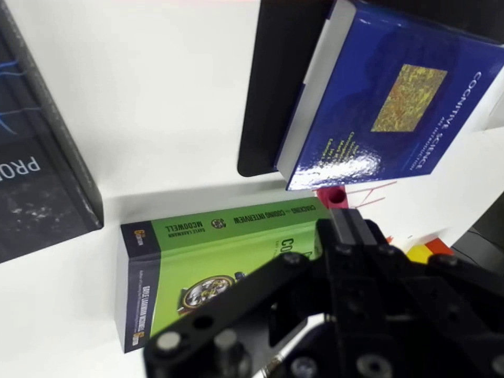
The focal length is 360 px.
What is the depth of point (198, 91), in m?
0.304
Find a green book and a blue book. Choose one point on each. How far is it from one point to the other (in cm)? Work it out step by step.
Green book: pixel (187, 253), depth ≈ 36.8 cm
Blue book: pixel (399, 77), depth ≈ 35.2 cm
Offset across the image ≈ 27.5 cm
Depth offset = 36.8 - 35.2 = 1.6 cm
Straight-line distance = √(offset across the image² + depth offset²) = √(27.5² + 1.6²) = 27.5 cm
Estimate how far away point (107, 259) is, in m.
0.382
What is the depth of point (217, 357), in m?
0.086
